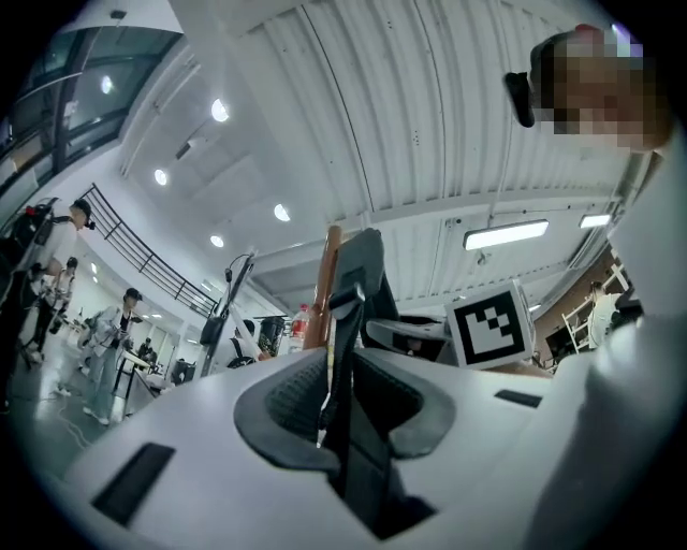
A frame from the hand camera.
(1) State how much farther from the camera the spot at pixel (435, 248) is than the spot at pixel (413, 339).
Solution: approximately 1.73 metres
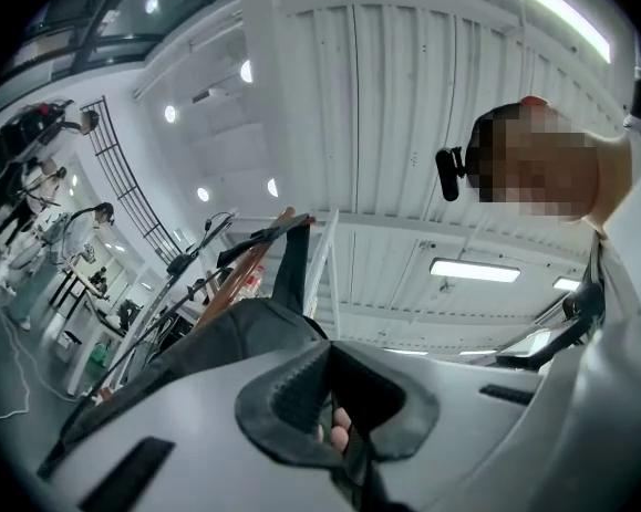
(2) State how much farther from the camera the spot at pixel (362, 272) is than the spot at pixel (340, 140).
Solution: approximately 1.09 metres
